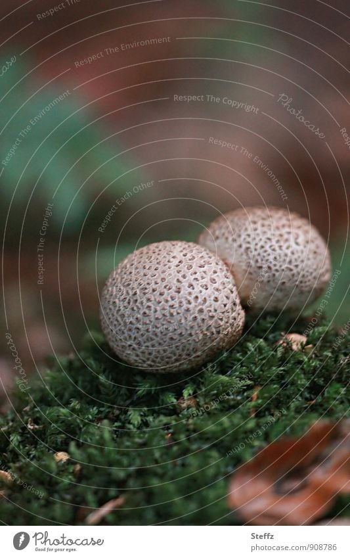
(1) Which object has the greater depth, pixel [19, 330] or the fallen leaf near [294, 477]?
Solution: pixel [19, 330]
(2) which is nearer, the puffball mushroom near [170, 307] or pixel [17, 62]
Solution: the puffball mushroom near [170, 307]
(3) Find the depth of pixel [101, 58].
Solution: 27.9 centimeters
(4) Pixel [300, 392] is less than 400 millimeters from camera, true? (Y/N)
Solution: Y
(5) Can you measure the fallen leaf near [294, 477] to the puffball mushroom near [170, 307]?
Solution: 5.5 centimeters
